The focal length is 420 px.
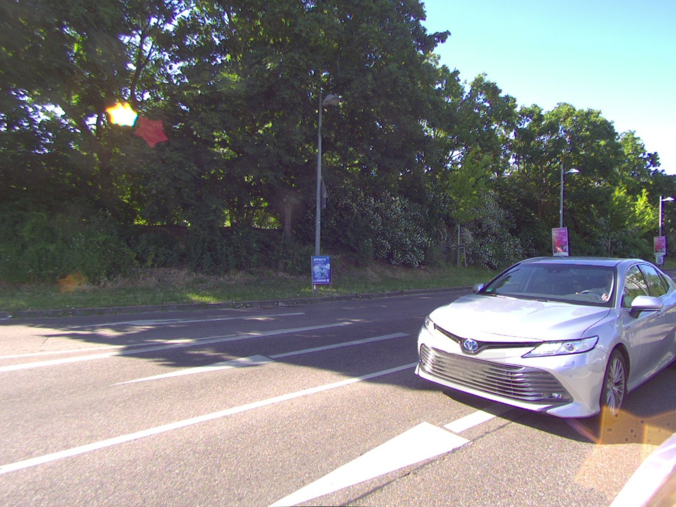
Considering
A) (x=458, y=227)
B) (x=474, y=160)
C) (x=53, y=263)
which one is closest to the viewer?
(x=53, y=263)

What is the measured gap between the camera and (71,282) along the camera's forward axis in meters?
11.7

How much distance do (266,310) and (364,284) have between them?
5449 millimetres

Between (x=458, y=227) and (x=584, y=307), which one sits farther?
(x=458, y=227)

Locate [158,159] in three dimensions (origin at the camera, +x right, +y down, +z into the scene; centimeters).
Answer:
(-528, -265, 1214)

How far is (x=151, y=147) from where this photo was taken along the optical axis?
11.5 meters

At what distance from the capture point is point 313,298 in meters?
12.5

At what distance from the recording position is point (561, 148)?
1310 inches

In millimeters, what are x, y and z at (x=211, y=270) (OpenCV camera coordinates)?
(-4321, 544, 14164)

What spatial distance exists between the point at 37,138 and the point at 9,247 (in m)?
4.19

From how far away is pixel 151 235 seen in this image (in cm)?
1363

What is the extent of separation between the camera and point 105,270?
39.6 feet

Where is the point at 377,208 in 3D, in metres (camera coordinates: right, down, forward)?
(2.00, -2.21, 21.42)

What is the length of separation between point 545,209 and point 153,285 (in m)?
30.8

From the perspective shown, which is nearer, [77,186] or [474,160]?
[77,186]

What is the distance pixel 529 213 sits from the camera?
33.9 meters

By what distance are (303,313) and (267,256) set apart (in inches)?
263

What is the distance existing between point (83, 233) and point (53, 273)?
1817mm

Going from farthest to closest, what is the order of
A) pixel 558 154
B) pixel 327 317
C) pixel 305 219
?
pixel 558 154
pixel 305 219
pixel 327 317

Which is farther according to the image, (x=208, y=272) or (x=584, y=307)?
(x=208, y=272)

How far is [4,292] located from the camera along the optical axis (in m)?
10.4

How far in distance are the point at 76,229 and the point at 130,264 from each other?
197 centimetres

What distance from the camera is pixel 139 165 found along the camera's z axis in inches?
479
